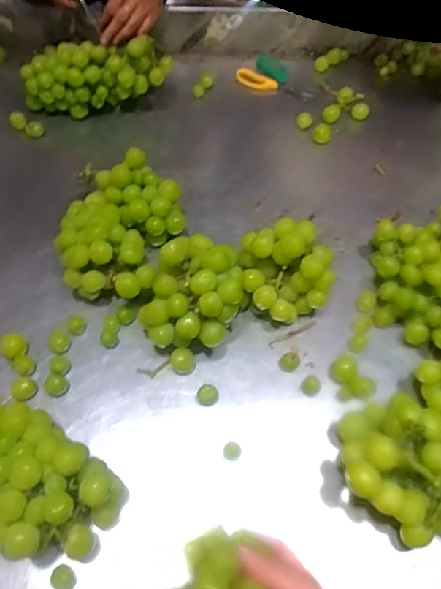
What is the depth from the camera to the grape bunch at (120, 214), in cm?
59.7
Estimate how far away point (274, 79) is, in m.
0.817
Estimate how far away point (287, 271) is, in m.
0.499
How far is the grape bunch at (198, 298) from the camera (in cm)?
52.0
